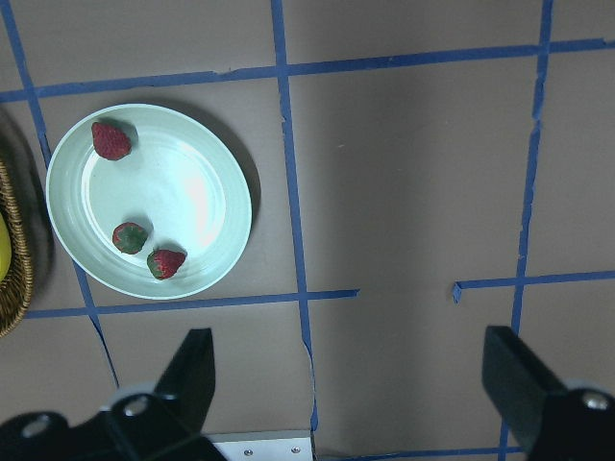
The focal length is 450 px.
Of the two objects, the plate @ (180, 186) and the strawberry @ (111, 144), the one with the shorter real length is the strawberry.
As the camera sees it, getting the plate @ (180, 186) to the strawberry @ (111, 144) takes a move of 50 mm to the left, 34 mm up and 41 mm back.
